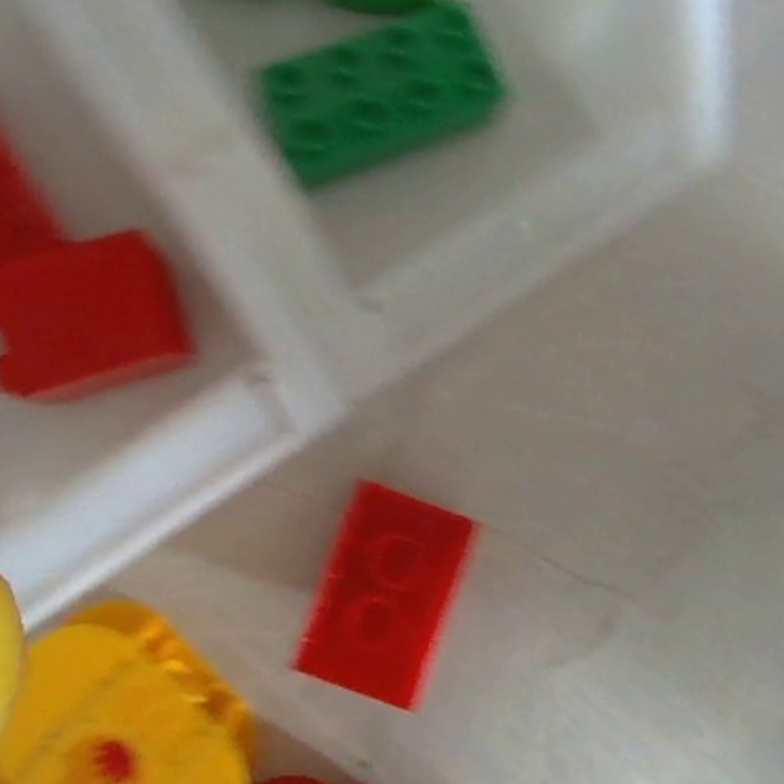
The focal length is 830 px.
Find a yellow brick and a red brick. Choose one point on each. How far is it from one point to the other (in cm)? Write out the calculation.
Yellow brick: pixel (113, 725), depth ≈ 18.4 cm
Red brick: pixel (385, 586), depth ≈ 20.4 cm
Gap across the image ≈ 6.5 cm
Depth gap = 20.4 - 18.4 = 2.0 cm
Distance = √(gap across the image² + depth gap²) = √(6.5² + 2.0²) = 6.8 cm
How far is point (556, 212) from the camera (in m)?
0.201
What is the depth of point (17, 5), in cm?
23.8
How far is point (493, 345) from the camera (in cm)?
23.9
